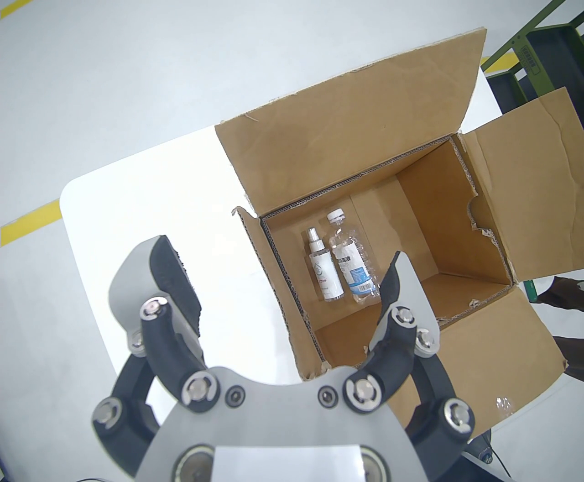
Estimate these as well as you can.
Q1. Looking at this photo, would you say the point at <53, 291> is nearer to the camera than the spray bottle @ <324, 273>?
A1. no

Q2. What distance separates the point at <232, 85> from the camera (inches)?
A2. 41.7

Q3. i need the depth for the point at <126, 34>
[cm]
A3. 103.6

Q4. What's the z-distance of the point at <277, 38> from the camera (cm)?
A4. 108.2

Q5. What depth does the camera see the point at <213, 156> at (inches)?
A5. 17.2

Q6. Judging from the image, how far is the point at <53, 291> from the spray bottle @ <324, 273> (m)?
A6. 1.342

